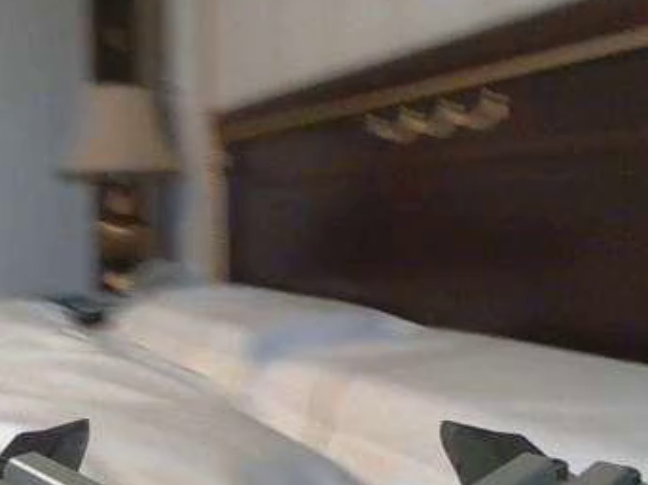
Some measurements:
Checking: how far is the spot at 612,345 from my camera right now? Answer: 3.7 ft
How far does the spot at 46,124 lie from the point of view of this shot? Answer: 11.8 ft
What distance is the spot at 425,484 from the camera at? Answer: 2.5 ft
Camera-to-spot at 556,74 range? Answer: 3.9 ft
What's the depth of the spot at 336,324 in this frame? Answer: 4.6 ft
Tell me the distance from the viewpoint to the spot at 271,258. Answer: 6.5 ft
